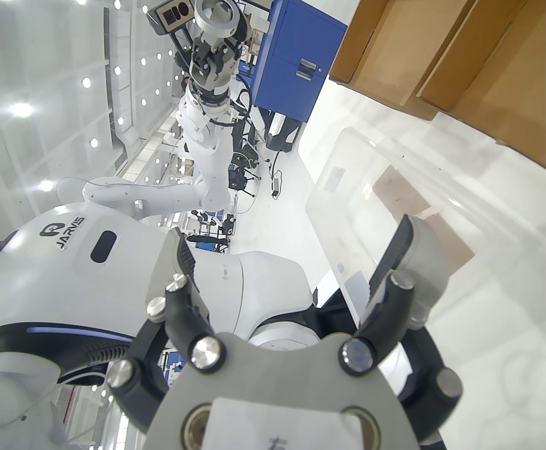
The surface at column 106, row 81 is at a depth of 3562mm.
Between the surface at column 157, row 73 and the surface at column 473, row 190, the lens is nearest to the surface at column 473, row 190.
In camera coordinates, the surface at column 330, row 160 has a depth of 423mm.
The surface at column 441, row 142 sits 306mm from the camera.
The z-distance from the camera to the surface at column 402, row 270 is 81mm.
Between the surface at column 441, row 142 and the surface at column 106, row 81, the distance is 5460mm.
